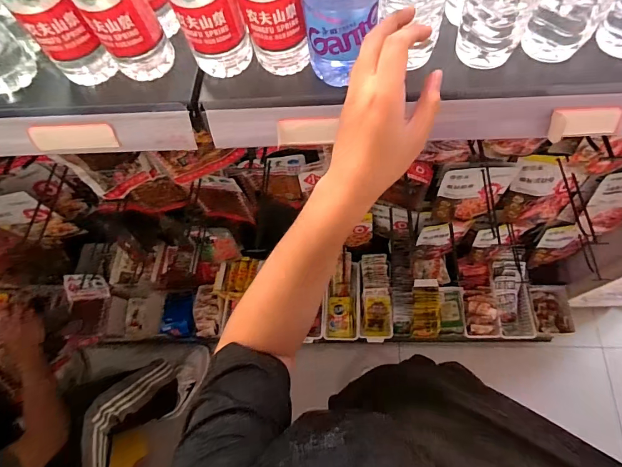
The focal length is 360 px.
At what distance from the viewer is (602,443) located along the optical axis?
1.210 meters

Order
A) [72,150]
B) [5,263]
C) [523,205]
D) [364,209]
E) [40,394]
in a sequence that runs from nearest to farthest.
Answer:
[364,209]
[72,150]
[523,205]
[40,394]
[5,263]

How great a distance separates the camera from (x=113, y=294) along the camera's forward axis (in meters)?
1.434

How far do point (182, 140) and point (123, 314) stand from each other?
4.149 feet

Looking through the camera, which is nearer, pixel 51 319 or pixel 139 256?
pixel 51 319

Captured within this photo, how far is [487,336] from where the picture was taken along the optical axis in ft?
3.970

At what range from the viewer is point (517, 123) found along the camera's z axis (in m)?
0.429

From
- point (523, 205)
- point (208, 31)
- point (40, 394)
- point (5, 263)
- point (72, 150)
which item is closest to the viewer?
point (208, 31)

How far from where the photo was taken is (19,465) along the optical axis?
875 mm

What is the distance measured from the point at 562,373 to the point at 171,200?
5.098 feet

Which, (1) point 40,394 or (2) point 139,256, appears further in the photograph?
(2) point 139,256

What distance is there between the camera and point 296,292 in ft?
1.162

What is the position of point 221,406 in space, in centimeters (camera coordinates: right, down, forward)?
(-7.4, 14.7, 31.7)

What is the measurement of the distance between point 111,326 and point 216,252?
551mm

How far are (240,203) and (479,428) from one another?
2.687ft

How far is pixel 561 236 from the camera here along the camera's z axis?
3.447 feet

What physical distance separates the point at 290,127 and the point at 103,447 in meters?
1.108

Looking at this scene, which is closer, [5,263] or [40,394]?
[40,394]

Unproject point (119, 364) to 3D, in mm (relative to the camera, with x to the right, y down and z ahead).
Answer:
(-799, 555, 1611)

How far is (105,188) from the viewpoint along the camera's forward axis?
0.796m

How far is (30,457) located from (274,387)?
92.2 centimetres

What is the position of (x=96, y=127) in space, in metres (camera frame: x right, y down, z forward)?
(-0.238, -0.120, 0.430)

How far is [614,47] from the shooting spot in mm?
374
